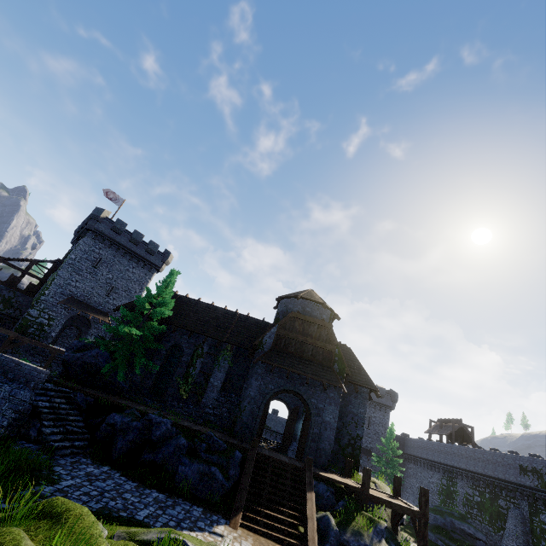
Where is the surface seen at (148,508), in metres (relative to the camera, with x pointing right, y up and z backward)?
(-4.17, -7.93, -9.17)

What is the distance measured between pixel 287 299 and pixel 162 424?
48.6 feet

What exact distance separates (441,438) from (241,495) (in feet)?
144

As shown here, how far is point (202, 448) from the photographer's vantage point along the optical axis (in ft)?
43.8

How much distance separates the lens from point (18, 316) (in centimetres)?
3084

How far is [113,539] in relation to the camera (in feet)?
22.6

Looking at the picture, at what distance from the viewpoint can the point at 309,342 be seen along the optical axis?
19750 millimetres

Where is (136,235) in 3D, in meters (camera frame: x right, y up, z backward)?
(-19.11, 5.30, -38.09)

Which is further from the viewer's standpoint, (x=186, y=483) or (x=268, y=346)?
(x=268, y=346)

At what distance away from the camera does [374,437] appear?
4816 cm

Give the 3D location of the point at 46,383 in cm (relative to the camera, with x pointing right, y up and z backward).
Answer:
(-1129, -551, -1361)

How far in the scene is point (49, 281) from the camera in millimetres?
32219

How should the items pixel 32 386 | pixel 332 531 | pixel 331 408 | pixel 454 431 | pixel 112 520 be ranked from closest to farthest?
pixel 112 520 → pixel 332 531 → pixel 32 386 → pixel 331 408 → pixel 454 431

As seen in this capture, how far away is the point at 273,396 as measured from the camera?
59.4 feet

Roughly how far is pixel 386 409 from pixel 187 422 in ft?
149

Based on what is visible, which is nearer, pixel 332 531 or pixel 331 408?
pixel 332 531

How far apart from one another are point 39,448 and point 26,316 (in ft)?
84.6

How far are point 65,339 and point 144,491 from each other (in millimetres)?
36935

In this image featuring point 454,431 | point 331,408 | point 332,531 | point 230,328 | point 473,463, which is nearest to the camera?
point 332,531

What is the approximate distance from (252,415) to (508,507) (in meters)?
31.7

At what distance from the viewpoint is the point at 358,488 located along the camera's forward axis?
13844mm

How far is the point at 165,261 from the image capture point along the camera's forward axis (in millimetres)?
40719

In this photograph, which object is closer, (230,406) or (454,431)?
(230,406)
